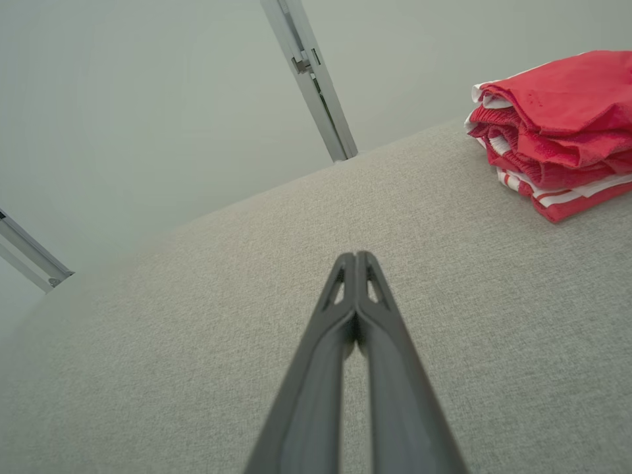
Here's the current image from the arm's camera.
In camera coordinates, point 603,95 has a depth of 214 mm.
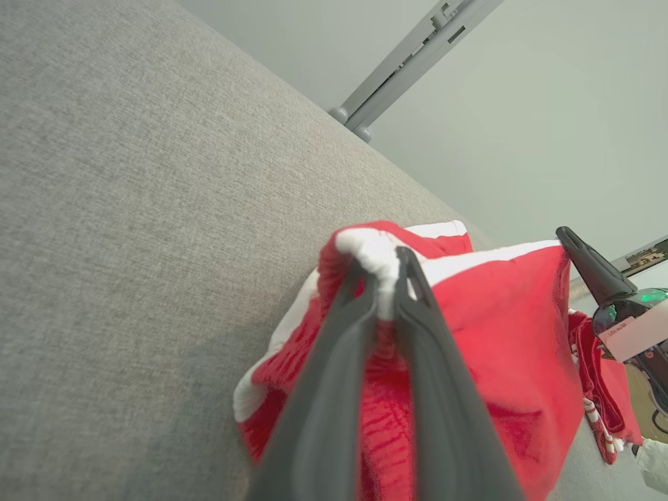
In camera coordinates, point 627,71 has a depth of 593 mm.
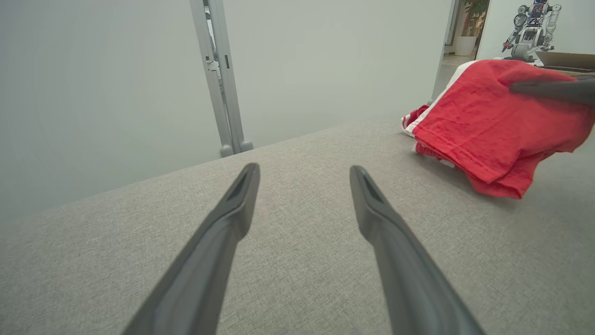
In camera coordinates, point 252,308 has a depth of 158 mm.
